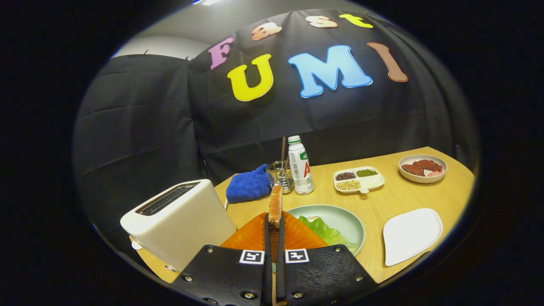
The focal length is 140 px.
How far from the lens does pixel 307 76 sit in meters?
0.551

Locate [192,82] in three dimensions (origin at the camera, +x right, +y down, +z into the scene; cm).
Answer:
(-72.1, -74.5, 85.4)

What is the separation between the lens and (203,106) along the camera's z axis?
86.4 centimetres

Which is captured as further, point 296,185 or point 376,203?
point 296,185

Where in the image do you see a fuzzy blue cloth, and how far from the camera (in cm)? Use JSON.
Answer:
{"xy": [248, 185], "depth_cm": 46.1}

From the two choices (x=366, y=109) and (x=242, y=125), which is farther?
(x=242, y=125)

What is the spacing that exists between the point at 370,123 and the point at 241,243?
2.191ft

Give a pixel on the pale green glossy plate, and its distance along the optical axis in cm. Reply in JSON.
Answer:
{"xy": [347, 219], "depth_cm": 22.9}

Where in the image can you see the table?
[395,197]

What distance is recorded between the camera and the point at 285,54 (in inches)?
21.62

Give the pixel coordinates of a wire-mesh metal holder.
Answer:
(284, 174)

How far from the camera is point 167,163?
73.7 centimetres

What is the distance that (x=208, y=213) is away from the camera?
0.671 ft

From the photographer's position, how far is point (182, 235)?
0.435ft

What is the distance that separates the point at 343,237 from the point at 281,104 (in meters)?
0.674

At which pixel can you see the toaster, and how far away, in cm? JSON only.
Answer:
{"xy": [180, 221], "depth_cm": 14.2}

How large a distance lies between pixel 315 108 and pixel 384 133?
360 mm

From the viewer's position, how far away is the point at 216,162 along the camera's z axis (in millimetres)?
957

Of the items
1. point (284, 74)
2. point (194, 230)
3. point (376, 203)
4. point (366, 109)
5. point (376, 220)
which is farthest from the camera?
point (284, 74)

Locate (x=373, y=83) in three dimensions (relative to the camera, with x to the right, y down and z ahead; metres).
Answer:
(0.448, -0.394, 0.428)

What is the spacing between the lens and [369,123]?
508mm

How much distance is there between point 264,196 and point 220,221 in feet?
0.829
